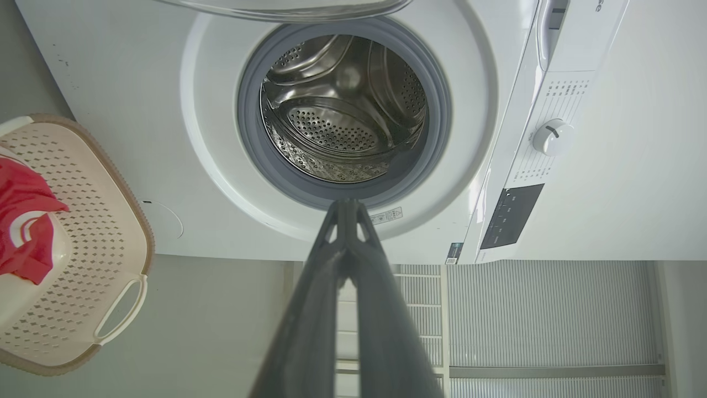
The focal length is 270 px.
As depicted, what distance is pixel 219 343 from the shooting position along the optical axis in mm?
984

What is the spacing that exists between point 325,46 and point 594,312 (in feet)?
6.840

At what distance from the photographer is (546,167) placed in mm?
470

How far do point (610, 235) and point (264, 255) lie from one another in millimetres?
777

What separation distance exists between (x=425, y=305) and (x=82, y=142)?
1.767 metres

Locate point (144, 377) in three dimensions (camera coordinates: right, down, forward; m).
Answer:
(-0.507, 0.457, 0.641)

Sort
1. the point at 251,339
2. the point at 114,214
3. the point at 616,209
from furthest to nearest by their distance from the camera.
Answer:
the point at 251,339 → the point at 616,209 → the point at 114,214

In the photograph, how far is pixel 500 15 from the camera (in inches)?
13.08

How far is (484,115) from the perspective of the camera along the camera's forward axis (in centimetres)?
41.5

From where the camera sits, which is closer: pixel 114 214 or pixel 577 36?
pixel 577 36

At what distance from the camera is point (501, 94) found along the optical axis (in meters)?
0.388

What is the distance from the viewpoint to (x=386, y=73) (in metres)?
0.722

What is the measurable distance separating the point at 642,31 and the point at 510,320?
1738mm

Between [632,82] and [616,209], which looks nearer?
[632,82]

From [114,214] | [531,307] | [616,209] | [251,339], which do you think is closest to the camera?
[114,214]

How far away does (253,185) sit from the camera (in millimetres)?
522

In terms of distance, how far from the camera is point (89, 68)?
0.396 meters

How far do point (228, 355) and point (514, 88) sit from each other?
1.258 meters

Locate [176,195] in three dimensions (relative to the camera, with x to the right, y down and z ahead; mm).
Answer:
(-340, 8, 526)

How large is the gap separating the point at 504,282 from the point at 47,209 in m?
1.999

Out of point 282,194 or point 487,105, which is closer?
point 487,105

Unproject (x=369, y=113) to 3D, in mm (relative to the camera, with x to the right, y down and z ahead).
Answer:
(55, -233, 815)

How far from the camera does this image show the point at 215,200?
20.77 inches
